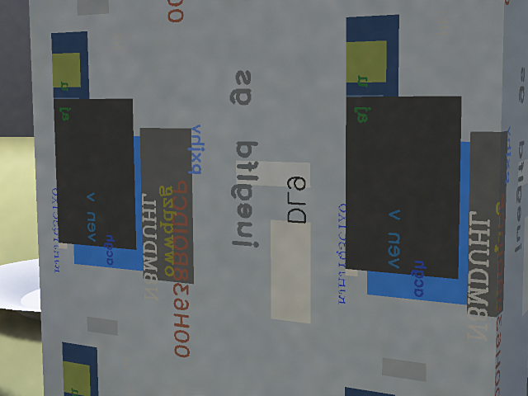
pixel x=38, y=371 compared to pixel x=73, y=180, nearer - Pixel x=73, y=180
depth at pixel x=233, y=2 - 0.310 m
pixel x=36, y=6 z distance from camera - 0.352 m
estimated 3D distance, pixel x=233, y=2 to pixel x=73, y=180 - 0.102 m
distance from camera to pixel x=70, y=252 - 0.358 m
